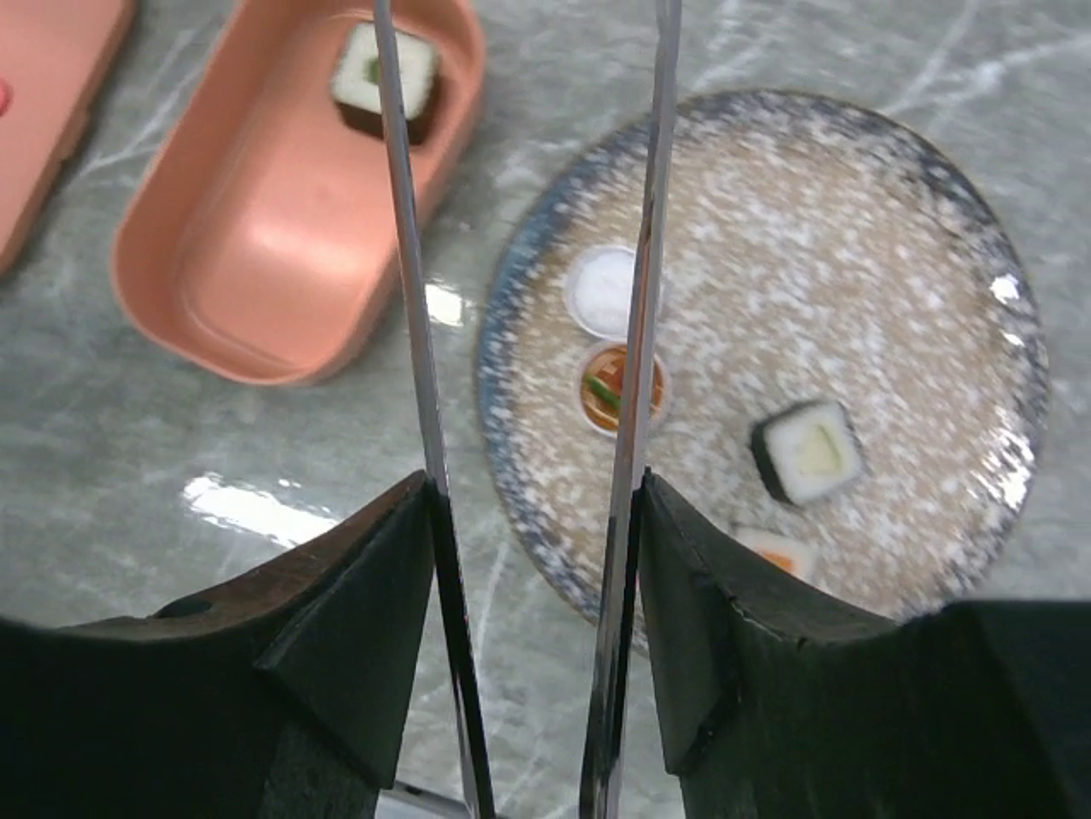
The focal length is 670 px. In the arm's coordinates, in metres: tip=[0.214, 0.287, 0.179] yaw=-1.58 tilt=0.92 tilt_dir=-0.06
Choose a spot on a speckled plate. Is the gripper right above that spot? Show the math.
Speckled plate: at (842, 268)
Going straight down, the gripper lands at: (530, 462)
Gap right in the picture ≈ 0.153 m
Gap up in the picture ≈ 0.093 m
Picture right, in the arm's axes = (cos(yaw), sin(yaw)) = (cos(-1.58), sin(-1.58)) = (-0.009, -1.000)
Picture up, in the arm's axes = (-sin(yaw), cos(yaw)) = (1.000, -0.009)
Move = gap right · picture right + gap up · picture up = 0.153 · (-0.009, -1.000) + 0.093 · (1.000, -0.009) = (0.092, -0.154) m
New position = tip + move = (0.214, 0.287) + (0.092, -0.154) = (0.306, 0.133) m
Distance to move = √(0.092² + (-0.154)²) = 0.179 m
Lined up (within 0.02 m)? 0.179 ≥ 0.02, so no
